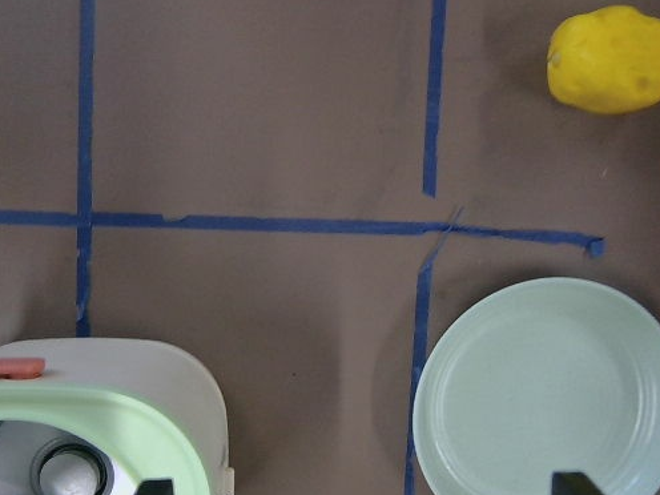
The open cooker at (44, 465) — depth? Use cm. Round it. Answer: 39cm.
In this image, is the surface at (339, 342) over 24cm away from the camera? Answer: Yes.
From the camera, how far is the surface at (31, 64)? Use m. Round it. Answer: 0.42m.
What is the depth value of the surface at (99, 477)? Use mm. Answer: 394mm.
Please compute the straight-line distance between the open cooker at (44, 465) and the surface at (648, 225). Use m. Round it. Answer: 0.45m.
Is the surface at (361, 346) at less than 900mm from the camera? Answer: Yes.
